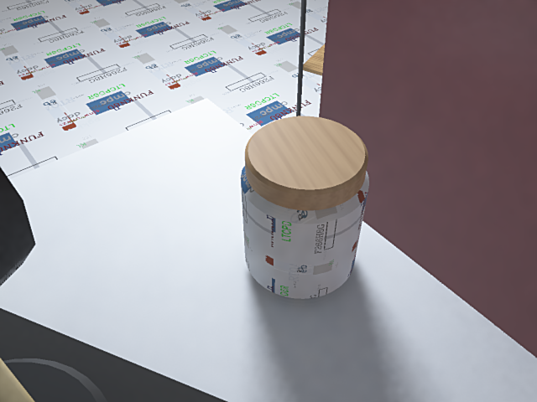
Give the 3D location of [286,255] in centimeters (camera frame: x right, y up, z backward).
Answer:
(1.0, -3.1, -27.9)

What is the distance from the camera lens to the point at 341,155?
26.6cm

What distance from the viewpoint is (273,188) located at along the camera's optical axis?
25.1cm

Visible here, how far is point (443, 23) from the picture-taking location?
1.394 ft

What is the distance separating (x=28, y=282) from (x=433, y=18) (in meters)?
0.383

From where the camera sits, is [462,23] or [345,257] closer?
[345,257]

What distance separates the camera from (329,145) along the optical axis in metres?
0.272

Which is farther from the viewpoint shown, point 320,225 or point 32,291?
point 32,291

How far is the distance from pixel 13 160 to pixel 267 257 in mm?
1342

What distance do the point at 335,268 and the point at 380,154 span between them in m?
0.301

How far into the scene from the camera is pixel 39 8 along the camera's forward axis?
212.8 centimetres

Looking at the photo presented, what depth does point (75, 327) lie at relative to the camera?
0.981 ft

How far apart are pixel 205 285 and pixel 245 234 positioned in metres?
0.047

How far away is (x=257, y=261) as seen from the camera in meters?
0.300

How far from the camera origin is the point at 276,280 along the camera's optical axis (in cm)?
29.8

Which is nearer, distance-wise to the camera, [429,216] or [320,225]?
[320,225]

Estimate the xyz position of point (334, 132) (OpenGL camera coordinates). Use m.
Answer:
(0.037, 0.039, -0.280)
